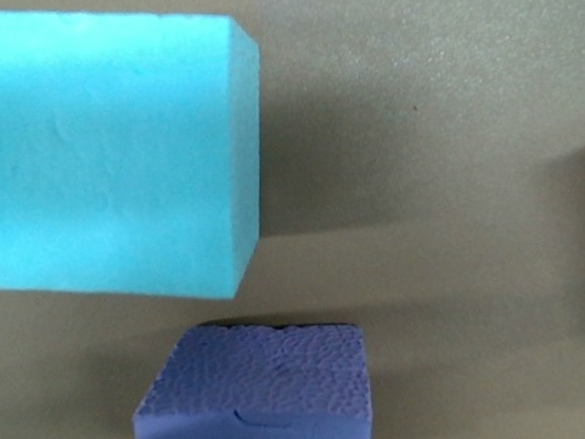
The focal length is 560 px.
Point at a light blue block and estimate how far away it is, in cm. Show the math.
Position in the image: (102, 131)
Opposite edges: (90, 289), (95, 13)
Apparent span = √((95 − 90)² + (289 − 13)²) = 276 px
Physical span ≈ 5.7 cm
Distance from the camera = focal length × physical span ÷ apparent span = 560 × 5.7 ÷ 276 = 11.6 cm
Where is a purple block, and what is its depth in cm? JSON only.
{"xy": [253, 422], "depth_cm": 12.8}
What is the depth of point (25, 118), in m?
0.114
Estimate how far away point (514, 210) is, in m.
0.171
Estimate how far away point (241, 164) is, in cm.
13.1
